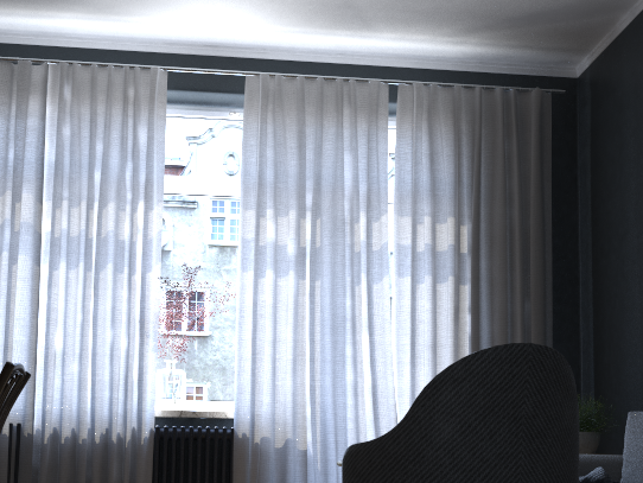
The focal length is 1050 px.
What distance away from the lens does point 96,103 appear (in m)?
6.05

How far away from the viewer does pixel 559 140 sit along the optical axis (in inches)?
257

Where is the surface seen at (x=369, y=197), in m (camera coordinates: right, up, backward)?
(0.28, 0.25, -6.08)

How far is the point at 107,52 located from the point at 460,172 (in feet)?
7.17

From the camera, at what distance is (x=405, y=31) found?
20.1ft

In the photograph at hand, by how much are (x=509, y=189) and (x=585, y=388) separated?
4.13ft

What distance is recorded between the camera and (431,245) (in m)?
6.11

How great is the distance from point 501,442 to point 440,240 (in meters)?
3.70

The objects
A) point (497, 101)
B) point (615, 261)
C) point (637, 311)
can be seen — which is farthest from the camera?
point (497, 101)

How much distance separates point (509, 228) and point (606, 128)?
2.56 feet

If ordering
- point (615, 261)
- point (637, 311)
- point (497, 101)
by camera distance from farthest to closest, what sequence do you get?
point (497, 101) > point (615, 261) > point (637, 311)

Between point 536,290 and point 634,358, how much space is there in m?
0.79

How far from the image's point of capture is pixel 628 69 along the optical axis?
19.1 feet

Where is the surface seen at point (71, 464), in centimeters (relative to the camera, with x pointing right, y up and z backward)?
(-135, -121, -562)

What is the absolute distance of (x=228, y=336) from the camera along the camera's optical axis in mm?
6251

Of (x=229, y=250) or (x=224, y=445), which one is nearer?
(x=224, y=445)

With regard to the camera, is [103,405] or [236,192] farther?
[236,192]

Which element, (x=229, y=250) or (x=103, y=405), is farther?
(x=229, y=250)

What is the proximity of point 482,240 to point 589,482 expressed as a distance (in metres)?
2.23

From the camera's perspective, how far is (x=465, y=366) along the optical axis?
2435mm

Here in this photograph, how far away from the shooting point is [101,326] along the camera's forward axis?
5.76 metres

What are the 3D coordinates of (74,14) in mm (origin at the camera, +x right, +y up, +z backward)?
(-1370, 1247, -5997)

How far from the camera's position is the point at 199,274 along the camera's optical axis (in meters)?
6.31
